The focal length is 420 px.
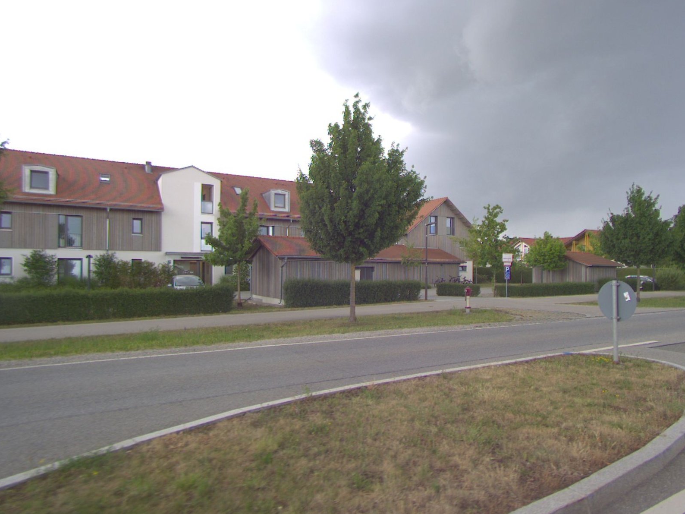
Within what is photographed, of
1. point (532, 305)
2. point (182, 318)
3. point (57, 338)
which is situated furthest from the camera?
point (532, 305)

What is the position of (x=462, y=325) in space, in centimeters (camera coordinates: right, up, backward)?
(309, -171, -1096)

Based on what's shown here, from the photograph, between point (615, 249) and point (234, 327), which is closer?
point (234, 327)

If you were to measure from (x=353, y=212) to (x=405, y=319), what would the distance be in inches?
144

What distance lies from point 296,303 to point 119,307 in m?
7.16

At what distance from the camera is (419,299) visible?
21.1 metres

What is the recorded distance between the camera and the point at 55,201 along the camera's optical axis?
93.4 ft

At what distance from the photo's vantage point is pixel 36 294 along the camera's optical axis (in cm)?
1497

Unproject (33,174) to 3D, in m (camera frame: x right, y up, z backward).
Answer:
(-20.54, 5.27, -28.14)

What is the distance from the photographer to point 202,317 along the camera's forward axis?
14.7 meters

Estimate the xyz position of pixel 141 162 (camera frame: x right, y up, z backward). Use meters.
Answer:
(-16.75, 7.53, -35.28)

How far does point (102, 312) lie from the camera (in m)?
16.1

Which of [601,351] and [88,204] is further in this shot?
[88,204]

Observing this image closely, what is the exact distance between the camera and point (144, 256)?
28841mm

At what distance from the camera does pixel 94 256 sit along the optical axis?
29646mm

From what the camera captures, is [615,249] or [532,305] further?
[615,249]

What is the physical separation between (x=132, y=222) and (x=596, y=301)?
31.3 metres

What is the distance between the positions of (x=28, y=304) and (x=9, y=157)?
20.9 metres

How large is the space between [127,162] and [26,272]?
12.1 meters

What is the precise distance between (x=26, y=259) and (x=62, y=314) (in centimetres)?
1441

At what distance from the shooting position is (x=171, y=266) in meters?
29.7

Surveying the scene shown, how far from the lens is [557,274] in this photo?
1451 inches

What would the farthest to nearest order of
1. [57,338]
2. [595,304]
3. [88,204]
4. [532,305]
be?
[88,204] > [532,305] > [57,338] > [595,304]
